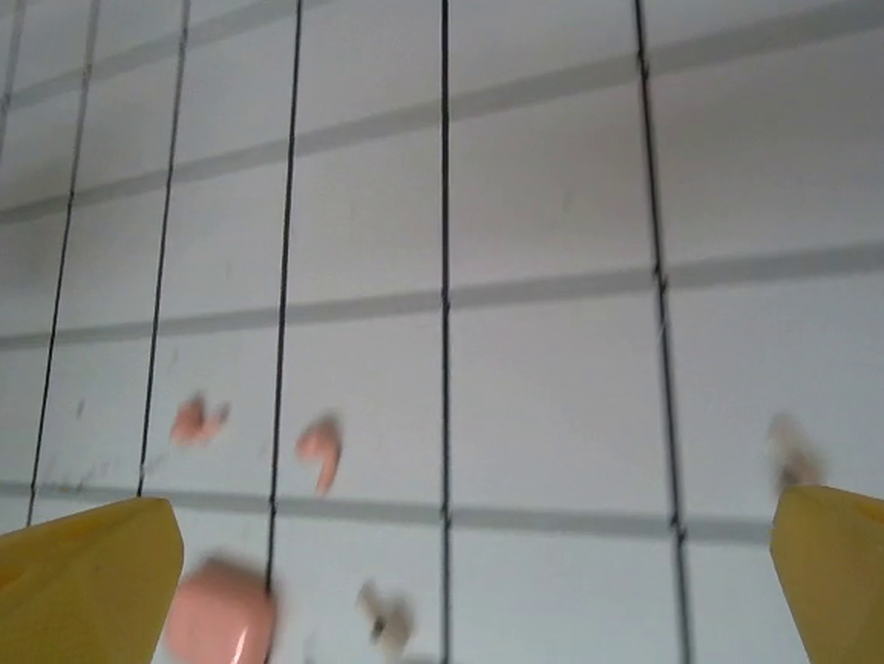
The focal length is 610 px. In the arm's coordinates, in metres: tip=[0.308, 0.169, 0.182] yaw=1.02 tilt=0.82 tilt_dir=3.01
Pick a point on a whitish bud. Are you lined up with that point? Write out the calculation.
Whitish bud: pixel (380, 614)
Where the gripper would land if lowered vertically: (644, 487)
Offset right in the image ≈ -0.124 m
Offset up in the image ≈ -0.055 m
Image right, in the arm's axes = (cos(yaw), sin(yaw)) = (cos(1.02), sin(1.02)) = (0.523, 0.852)
Image up, in the arm's axes = (-sin(yaw), cos(yaw)) = (-0.852, 0.523)
Move = offset right × image right + offset up × image up = -0.124 × (0.523, 0.852) + (-0.055) × (-0.852, 0.523) = (-0.018, -0.134) m
Target = tip + move = (0.308, 0.169) + (-0.018, -0.134) = (0.290, 0.035) m
Distance to move = √((-0.018)² + (-0.134)²) = 0.135 m
Lined up (within 0.02 m)? 0.135 ≥ 0.02, so no
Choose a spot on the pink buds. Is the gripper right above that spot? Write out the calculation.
Pink buds: pixel (199, 419)
Where the gripper would land if lowered vertically: (644, 487)
Offset right in the image ≈ -0.241 m
Offset up in the image ≈ 0.040 m
Image right, in the arm's axes = (cos(yaw), sin(yaw)) = (cos(1.02), sin(1.02)) = (0.523, 0.852)
Image up, in the arm's axes = (-sin(yaw), cos(yaw)) = (-0.852, 0.523)
Move = offset right × image right + offset up × image up = -0.241 × (0.523, 0.852) + 0.040 × (-0.852, 0.523) = (-0.160, -0.184) m
Target = tip + move = (0.308, 0.169) + (-0.160, -0.184) = (0.148, -0.015) m
Distance to move = √((-0.160)² + (-0.184)²) = 0.244 m
Lined up (within 0.02 m)? 0.244 ≥ 0.02, so no
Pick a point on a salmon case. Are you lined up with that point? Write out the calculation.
Salmon case: pixel (222, 626)
Where the gripper would land if lowered vertically: (644, 487)
Offset right in the image ≈ -0.201 m
Offset up in the image ≈ -0.062 m
Image right, in the arm's axes = (cos(yaw), sin(yaw)) = (cos(1.02), sin(1.02)) = (0.523, 0.852)
Image up, in the arm's axes = (-sin(yaw), cos(yaw)) = (-0.852, 0.523)
Move = offset right × image right + offset up × image up = -0.201 × (0.523, 0.852) + (-0.062) × (-0.852, 0.523) = (-0.052, -0.204) m
Target = tip + move = (0.308, 0.169) + (-0.052, -0.204) = (0.256, -0.035) m
Distance to move = √((-0.052)² + (-0.204)²) = 0.211 m
Lined up (within 0.02 m)? 0.211 ≥ 0.02, so no
